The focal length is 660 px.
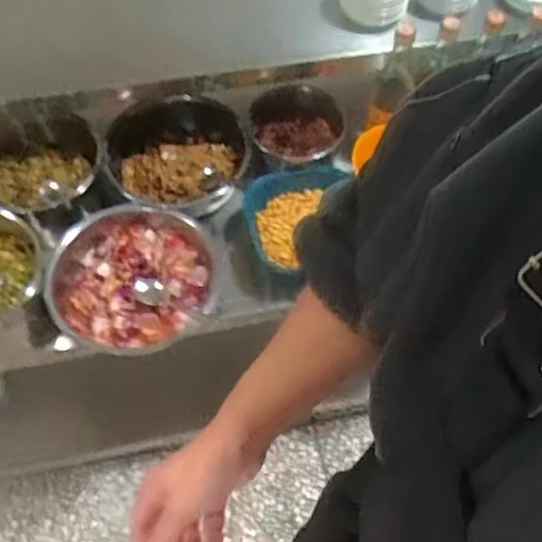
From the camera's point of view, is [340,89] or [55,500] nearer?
[340,89]

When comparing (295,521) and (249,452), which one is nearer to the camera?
(249,452)

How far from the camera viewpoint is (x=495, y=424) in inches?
10.00

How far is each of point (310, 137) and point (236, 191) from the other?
17.0 centimetres

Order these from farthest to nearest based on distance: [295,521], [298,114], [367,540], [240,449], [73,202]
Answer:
[295,521] > [298,114] > [73,202] > [240,449] > [367,540]

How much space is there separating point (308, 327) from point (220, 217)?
597 mm

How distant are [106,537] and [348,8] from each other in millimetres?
1133

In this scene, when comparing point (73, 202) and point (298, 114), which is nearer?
point (73, 202)

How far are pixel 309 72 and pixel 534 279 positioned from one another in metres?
0.901

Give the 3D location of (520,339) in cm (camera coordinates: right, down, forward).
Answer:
(9.0, 2.5, 23.6)

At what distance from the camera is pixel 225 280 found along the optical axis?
983mm

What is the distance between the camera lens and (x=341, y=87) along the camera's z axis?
1.087 m

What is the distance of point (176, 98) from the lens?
1.080 meters

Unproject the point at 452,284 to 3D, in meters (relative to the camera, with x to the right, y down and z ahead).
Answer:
(0.074, 0.005, 0.267)

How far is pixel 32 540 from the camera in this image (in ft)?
4.559

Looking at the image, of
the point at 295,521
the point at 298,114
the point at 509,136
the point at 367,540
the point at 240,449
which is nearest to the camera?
the point at 509,136

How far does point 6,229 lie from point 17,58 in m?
0.826

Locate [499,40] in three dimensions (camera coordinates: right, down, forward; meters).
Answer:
(0.366, -0.369, 1.051)

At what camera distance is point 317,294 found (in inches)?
17.39

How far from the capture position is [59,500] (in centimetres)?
144.9

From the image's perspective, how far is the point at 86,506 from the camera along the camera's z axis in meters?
1.406

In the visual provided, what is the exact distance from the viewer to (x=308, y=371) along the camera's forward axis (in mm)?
470

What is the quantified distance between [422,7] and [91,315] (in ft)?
2.307
